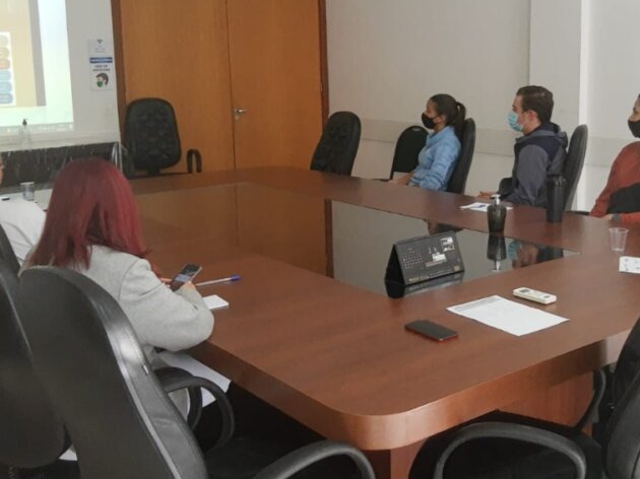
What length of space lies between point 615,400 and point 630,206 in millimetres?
1966

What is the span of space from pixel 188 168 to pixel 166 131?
0.40 meters

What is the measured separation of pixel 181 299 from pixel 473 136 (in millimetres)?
2912

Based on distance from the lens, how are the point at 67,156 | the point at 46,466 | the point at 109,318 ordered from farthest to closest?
the point at 67,156
the point at 46,466
the point at 109,318

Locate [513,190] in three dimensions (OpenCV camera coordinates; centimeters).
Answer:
(95, -24, 400)

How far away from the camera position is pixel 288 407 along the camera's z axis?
1794 mm

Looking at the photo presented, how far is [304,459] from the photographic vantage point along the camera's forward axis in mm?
1562

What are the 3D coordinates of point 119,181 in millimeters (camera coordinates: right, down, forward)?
(-471, -139, 1982)

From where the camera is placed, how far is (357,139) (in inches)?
212

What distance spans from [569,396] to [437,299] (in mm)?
694

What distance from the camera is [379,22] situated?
677 cm

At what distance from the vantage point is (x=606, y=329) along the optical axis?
2032mm

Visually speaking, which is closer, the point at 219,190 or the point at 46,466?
the point at 46,466

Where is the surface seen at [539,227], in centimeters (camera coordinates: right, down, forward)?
(89, -5, 328)

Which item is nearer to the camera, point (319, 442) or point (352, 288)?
point (319, 442)

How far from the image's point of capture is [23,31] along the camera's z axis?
6.02 meters

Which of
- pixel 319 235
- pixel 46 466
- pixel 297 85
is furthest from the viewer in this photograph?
pixel 297 85

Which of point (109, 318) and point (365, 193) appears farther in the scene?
point (365, 193)

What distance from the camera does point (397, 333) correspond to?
2.06 meters

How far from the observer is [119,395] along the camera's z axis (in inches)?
56.9

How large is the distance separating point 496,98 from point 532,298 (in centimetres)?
381

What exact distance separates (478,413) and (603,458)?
0.91ft

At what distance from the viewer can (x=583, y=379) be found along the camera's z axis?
9.03 feet
